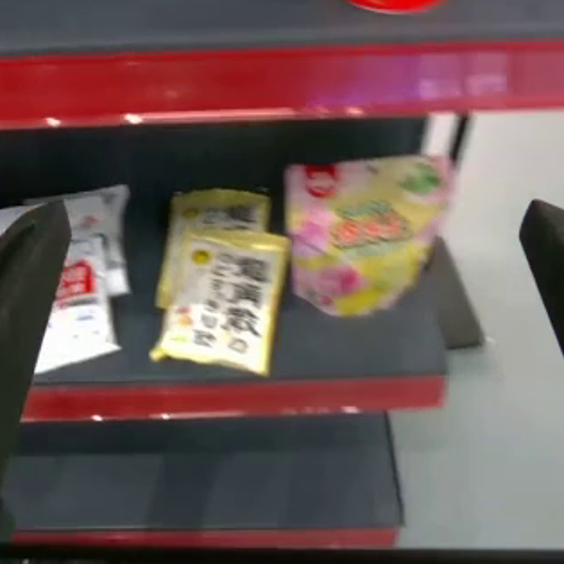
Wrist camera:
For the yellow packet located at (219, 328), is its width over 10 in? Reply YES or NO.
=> NO
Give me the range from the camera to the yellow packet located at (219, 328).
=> ~26.8 in
